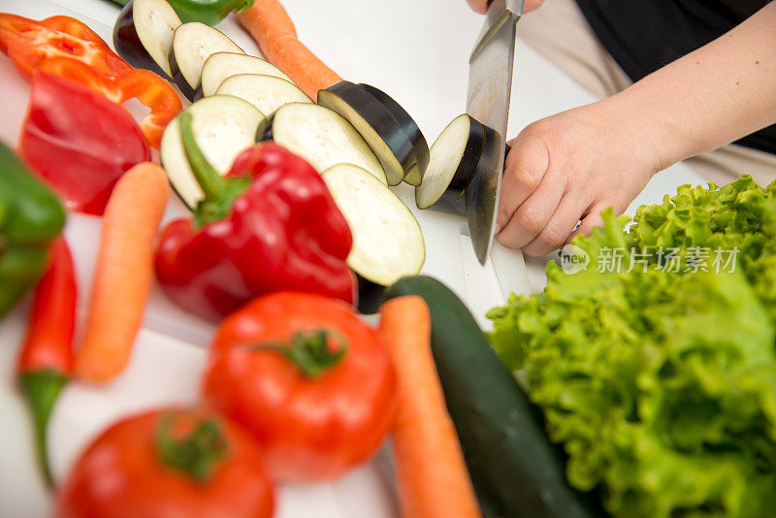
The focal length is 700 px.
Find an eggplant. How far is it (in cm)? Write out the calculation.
Pixel: (376, 226)
Opposite edges: (340, 164), (404, 275)
Size in pixels = √((404 - 340)² + (275 - 164)²) = 128 px
Real size ≈ 7.3 cm
Distance from the camera = focal length × real size / size in pixels = 700 × 7.3 / 128 = 39.9 cm
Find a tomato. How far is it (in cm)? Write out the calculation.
Pixel: (304, 383)
Opposite edges: (232, 313), (373, 453)
Size in pixels = √((373 - 232)² + (453 - 313)²) = 199 px
Real size ≈ 7.8 cm
Distance from the camera = focal length × real size / size in pixels = 700 × 7.8 / 199 = 27.4 cm
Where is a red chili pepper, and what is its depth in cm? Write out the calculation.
Pixel: (48, 342)
Opposite edges: (47, 480), (60, 236)
Size in pixels = √((60 - 47)² + (480 - 236)²) = 244 px
Real size ≈ 9.5 cm
Distance from the camera = focal length × real size / size in pixels = 700 × 9.5 / 244 = 27.3 cm
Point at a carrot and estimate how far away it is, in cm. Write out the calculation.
Pixel: (122, 273)
Opposite edges: (97, 381), (147, 162)
Size in pixels = √((147 - 97)² + (381 - 162)²) = 225 px
Real size ≈ 9.9 cm
Distance from the camera = focal length × real size / size in pixels = 700 × 9.9 / 225 = 30.8 cm
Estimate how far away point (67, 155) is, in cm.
35.1
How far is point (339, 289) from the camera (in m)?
0.346
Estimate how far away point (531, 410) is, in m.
0.333
